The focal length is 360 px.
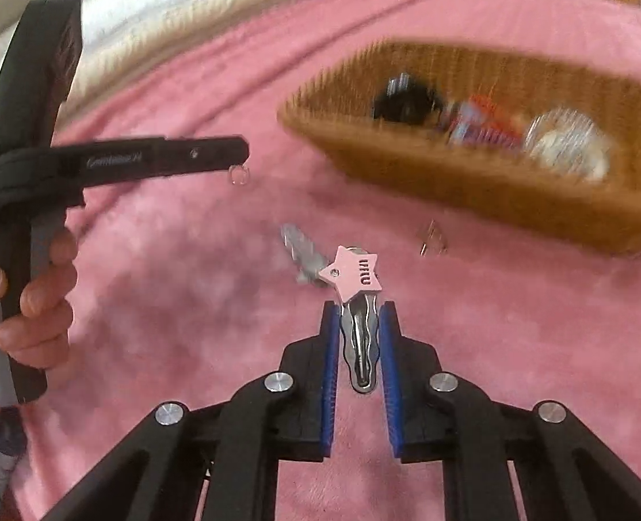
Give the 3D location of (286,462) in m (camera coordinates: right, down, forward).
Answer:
(-0.018, 0.094, 0.145)

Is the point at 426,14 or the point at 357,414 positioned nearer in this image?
the point at 357,414

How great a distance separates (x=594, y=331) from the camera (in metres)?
0.141

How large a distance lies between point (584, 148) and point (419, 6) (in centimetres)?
63.9

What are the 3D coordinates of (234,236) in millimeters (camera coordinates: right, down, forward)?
(-62, -17, 250)

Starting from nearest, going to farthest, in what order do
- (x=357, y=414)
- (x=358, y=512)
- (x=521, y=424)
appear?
(x=521, y=424) → (x=358, y=512) → (x=357, y=414)

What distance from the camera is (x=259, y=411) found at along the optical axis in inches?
2.80

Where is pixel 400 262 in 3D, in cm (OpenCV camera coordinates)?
(4.6, 0.2, 20.4)

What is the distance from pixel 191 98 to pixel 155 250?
278 millimetres

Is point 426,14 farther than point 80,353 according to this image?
Yes

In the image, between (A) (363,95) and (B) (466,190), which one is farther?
(A) (363,95)

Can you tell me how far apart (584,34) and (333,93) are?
0.538m

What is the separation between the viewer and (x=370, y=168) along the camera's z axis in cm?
23.0

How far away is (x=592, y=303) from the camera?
0.493ft

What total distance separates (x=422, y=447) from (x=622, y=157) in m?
0.283

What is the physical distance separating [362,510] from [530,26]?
69.9 centimetres

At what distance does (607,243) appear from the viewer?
155mm

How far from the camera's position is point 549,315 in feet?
0.511

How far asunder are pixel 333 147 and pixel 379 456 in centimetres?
18.2

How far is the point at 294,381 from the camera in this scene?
8.0 cm

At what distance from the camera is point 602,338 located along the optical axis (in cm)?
13.7

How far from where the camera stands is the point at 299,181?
0.901 ft

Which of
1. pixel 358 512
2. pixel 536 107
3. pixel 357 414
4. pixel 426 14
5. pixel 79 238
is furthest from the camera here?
pixel 426 14
